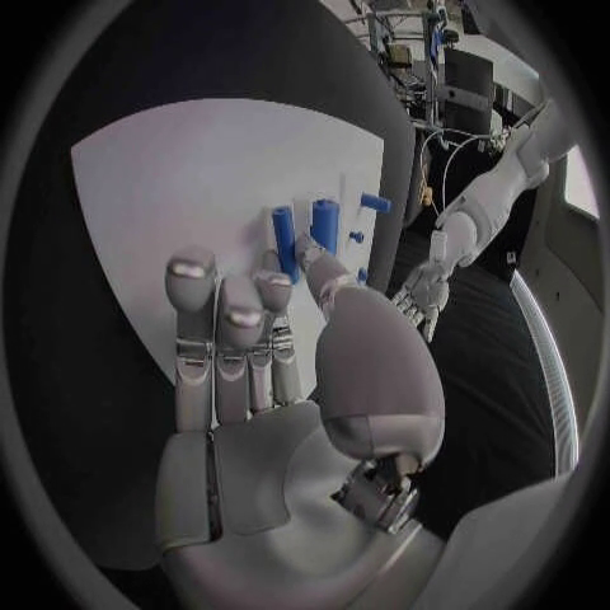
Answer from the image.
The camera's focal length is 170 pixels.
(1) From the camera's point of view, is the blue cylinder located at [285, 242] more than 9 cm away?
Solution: yes
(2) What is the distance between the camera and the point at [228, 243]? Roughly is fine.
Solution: 11 cm
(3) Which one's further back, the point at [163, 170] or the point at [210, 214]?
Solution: the point at [210, 214]
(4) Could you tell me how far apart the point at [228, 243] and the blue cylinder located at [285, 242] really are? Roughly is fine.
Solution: 4 cm
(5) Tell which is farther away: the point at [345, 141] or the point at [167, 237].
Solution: the point at [345, 141]
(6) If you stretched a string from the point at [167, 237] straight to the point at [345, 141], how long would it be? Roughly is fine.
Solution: 20 cm
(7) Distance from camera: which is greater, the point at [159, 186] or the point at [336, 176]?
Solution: the point at [336, 176]
